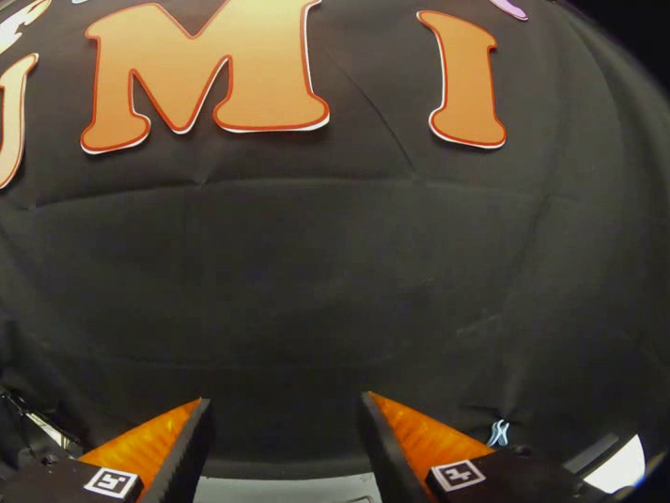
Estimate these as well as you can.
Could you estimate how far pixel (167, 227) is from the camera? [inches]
15.6

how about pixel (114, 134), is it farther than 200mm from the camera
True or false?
true

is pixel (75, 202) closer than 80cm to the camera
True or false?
true

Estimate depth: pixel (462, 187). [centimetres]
45.2

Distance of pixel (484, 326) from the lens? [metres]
0.576

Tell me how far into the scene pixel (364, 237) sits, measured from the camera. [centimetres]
45.5

